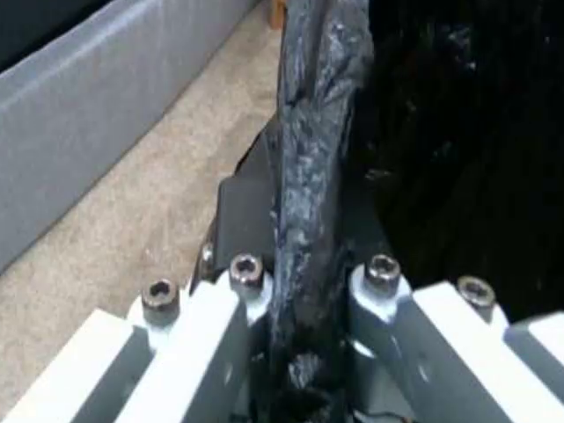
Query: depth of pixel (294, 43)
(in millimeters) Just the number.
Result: 110
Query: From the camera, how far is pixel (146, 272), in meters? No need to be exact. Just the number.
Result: 0.59
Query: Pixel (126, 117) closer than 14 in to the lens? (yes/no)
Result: No.
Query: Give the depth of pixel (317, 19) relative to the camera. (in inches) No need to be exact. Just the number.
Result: 4
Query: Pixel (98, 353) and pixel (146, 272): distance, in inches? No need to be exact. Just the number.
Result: 21
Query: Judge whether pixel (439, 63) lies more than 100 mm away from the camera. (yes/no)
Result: Yes.
